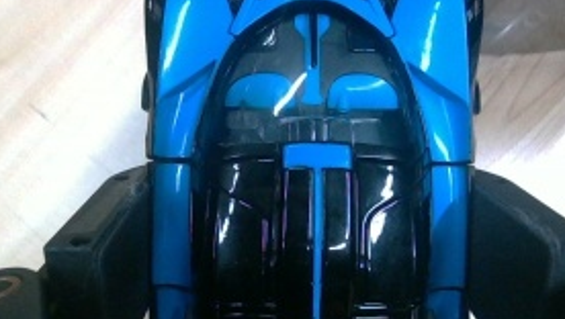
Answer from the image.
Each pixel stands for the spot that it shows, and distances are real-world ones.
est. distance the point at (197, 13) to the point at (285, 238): 0.049m
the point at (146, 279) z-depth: 0.084m
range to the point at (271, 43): 0.090m
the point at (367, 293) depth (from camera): 0.080m
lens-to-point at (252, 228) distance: 0.081m
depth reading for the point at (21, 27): 0.244m
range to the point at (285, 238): 0.079m
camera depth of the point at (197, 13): 0.091m
